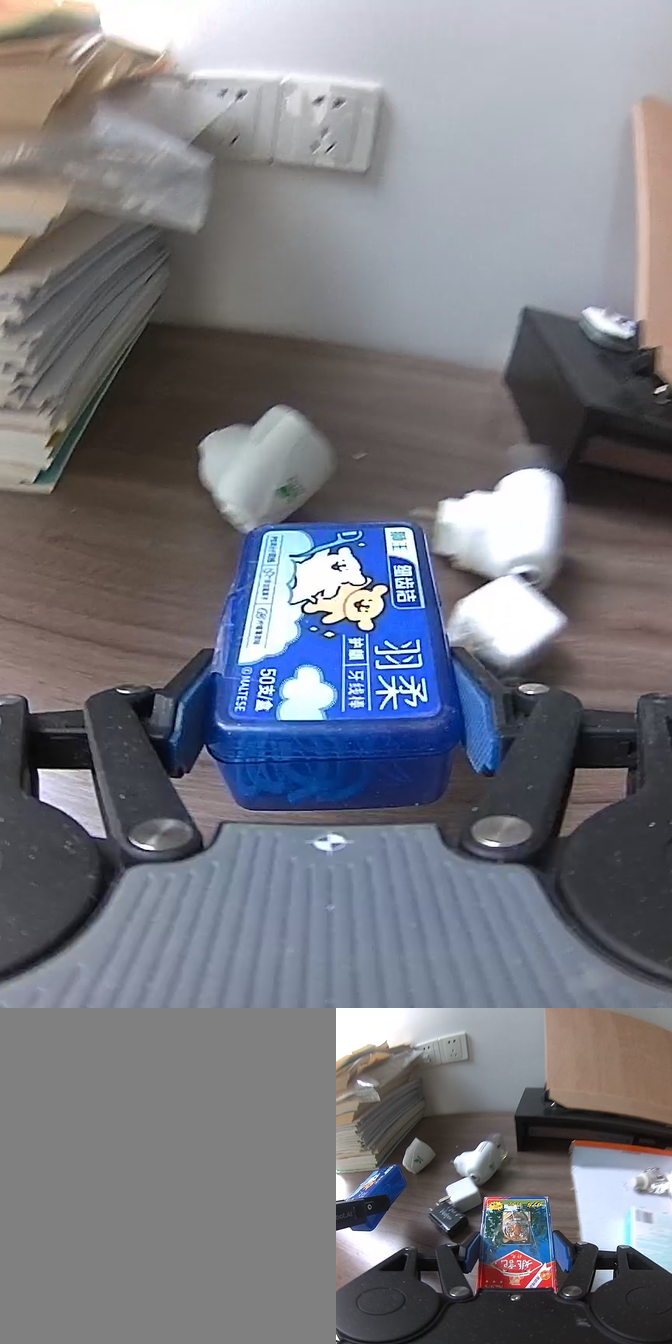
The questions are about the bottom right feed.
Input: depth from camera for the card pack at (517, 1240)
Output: 12.9cm
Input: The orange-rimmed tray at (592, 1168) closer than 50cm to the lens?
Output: yes
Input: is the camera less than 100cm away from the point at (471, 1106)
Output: yes
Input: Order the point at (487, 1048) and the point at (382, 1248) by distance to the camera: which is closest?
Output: the point at (382, 1248)
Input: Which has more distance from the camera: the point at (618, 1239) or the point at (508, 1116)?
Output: the point at (508, 1116)
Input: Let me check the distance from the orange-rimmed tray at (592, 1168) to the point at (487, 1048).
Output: 40.4cm
